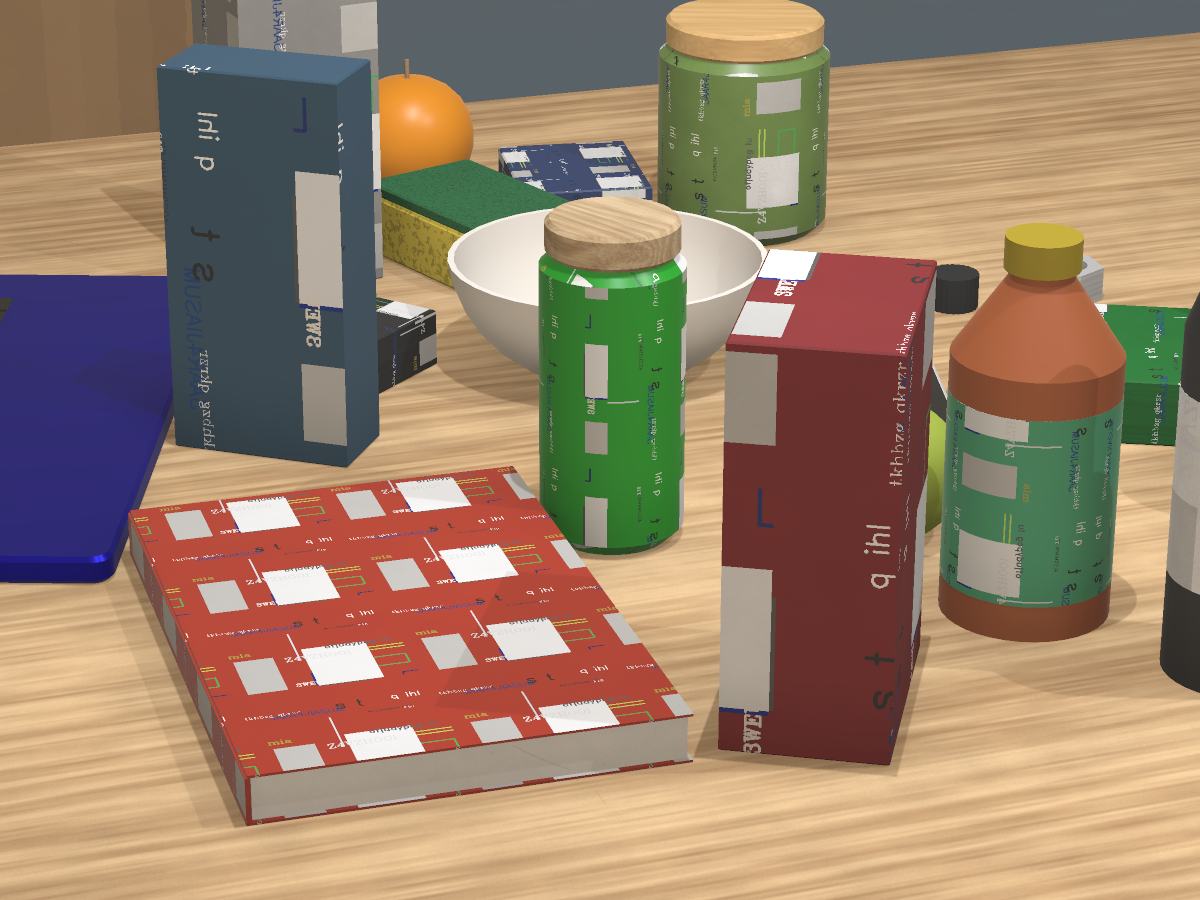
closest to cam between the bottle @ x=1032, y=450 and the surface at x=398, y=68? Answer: The bottle @ x=1032, y=450 is closer to the camera.
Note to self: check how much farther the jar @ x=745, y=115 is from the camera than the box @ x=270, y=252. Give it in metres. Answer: Approximately 0.27 m.
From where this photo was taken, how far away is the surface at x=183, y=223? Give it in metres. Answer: It's roughly 1.43 m from the lens.
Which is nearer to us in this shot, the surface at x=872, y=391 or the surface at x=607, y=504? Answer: Going with the surface at x=872, y=391.
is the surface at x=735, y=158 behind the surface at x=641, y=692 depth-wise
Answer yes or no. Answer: Yes
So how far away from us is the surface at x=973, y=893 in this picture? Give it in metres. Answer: 1.11 m.
